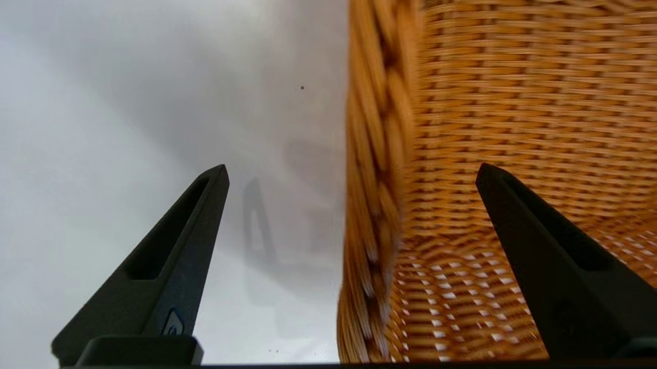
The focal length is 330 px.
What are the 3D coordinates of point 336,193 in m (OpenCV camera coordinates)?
(0.002, 0.003, 0.174)

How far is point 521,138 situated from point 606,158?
5.3cm

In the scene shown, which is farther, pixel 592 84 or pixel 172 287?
pixel 592 84

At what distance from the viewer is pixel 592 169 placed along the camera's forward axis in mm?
180

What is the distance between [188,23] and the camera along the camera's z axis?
12.9 cm

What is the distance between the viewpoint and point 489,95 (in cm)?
16.0

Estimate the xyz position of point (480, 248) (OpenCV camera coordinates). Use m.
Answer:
(0.080, 0.033, 0.181)

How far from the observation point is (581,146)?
17.4cm

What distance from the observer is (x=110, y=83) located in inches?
5.11

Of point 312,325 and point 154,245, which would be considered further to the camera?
point 312,325

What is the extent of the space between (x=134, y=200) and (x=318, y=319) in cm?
12.4

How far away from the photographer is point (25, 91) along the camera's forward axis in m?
0.124

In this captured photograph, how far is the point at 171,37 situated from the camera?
12.9 centimetres

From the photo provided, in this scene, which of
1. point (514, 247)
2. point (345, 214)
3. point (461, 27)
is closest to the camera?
point (514, 247)

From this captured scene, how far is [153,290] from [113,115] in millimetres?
97

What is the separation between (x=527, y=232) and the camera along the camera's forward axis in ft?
0.305

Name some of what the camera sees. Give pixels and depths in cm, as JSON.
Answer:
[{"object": "orange-tan rectangular wicker basket", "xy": [451, 128], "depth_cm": 16.3}]
